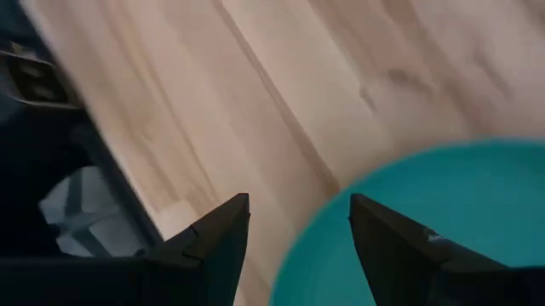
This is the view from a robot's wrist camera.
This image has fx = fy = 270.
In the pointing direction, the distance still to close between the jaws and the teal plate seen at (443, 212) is 2 inches.
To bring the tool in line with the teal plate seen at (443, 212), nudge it right.
